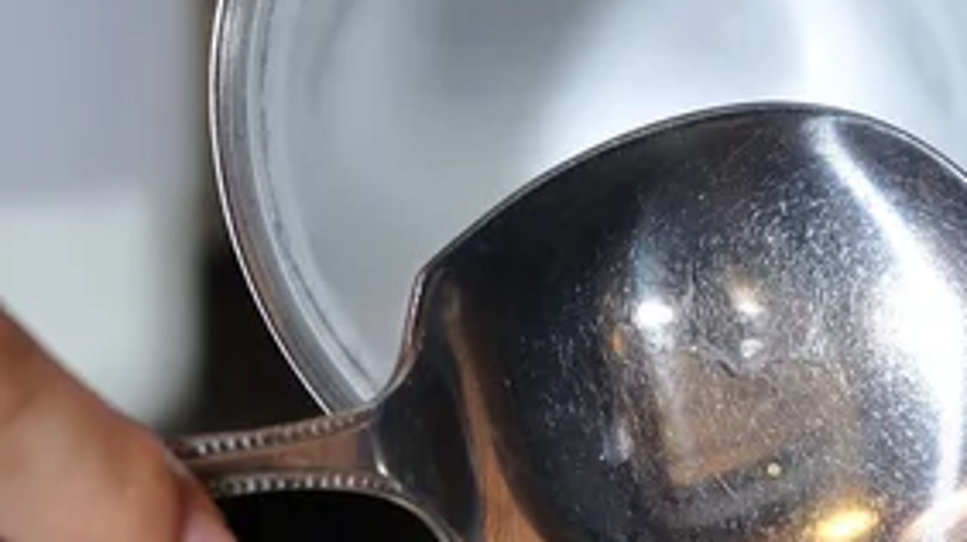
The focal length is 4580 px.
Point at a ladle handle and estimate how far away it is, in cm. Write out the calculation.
Location: (293, 457)
Edge pixels: (180, 461), (382, 454)
Span in pixels = √((382 − 180)² + (461 − 454)²) = 202 px
True span ≈ 2.1 cm
Depth = focal length × true span ÷ span in pixels = 4580 × 2.1 ÷ 202 = 47.6 cm
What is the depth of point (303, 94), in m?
0.531
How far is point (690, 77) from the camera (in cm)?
54.4
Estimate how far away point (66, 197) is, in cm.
70.6
